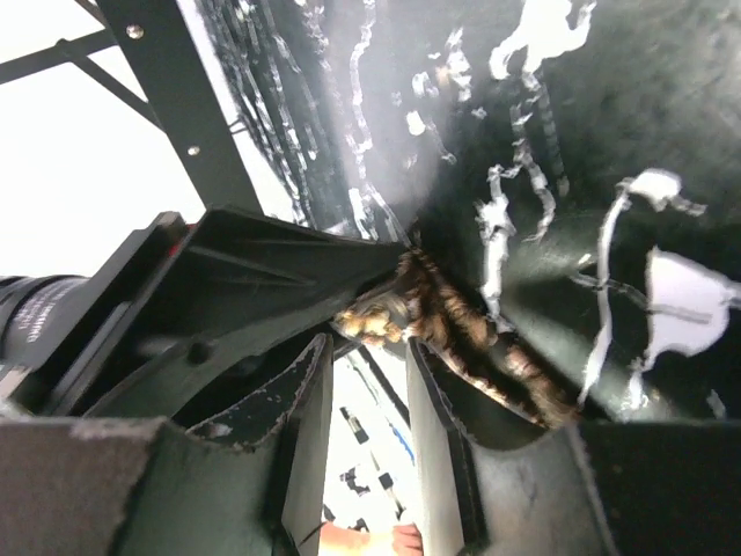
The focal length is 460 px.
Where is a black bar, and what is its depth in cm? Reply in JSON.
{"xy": [153, 37], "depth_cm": 32.0}
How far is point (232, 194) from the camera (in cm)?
42.6
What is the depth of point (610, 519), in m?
0.030
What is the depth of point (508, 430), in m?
0.074
